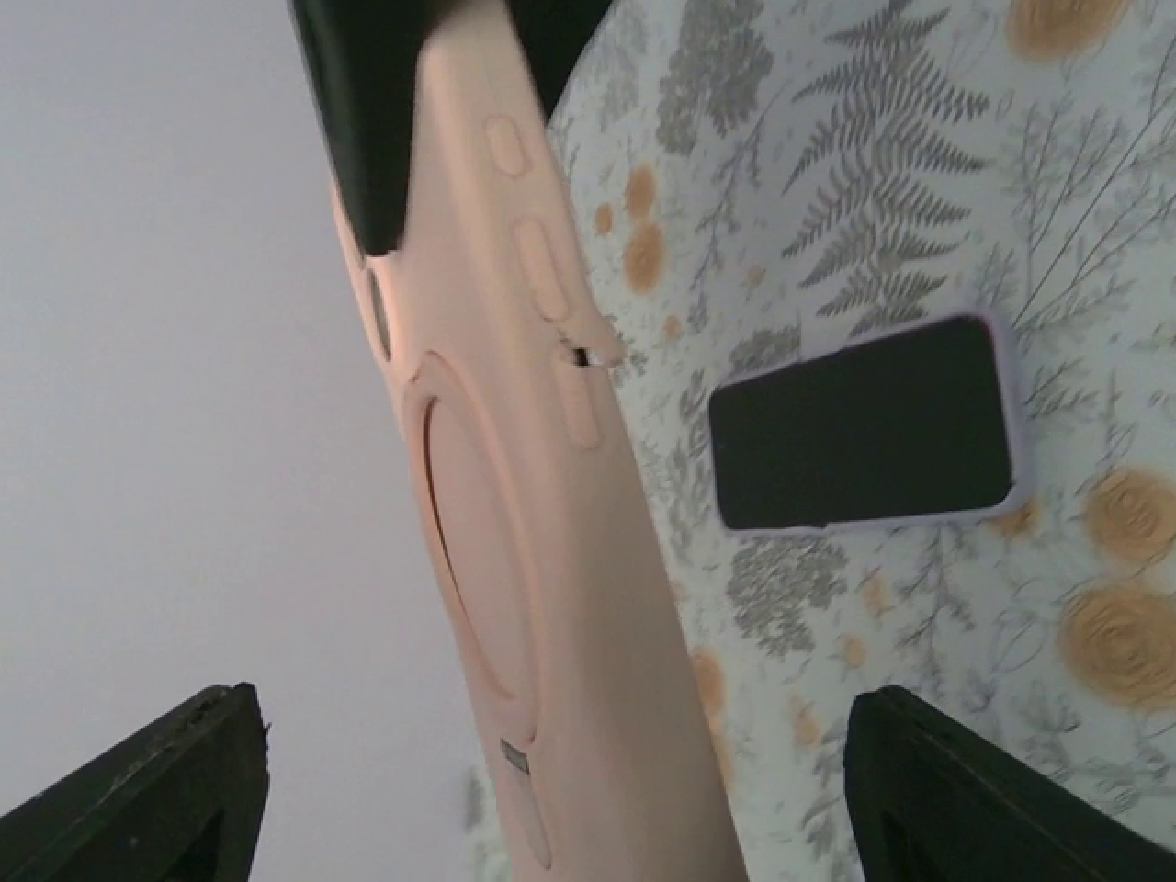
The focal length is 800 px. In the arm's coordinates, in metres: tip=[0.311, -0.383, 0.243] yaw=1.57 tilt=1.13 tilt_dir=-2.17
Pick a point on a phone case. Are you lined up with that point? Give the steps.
Phone case: at (489, 331)
Where the gripper would land, going straight down: (558, 726)
Offset right in the image ≈ 0.009 m (measured in the arm's xy plane; from this camera angle, the point appears left of the landing spot)
Offset up in the image ≈ 0.045 m
Image right, in the arm's axes = (cos(yaw), sin(yaw)) = (cos(1.57), sin(1.57)) = (0.001, 1.000)
Image up, in the arm's axes = (-sin(yaw), cos(yaw)) = (-1.000, 0.001)
Move = offset right × image right + offset up × image up = 0.009 × (0.001, 1.000) + 0.045 × (-1.000, 0.001) = (-0.045, 0.009) m
New position = tip + move = (0.311, -0.383) + (-0.045, 0.009) = (0.266, -0.374) m
Length of the move = √((-0.045)² + 0.009²) = 0.046 m
Lined up (within 0.02 m)? 0.046 ≥ 0.02, so no
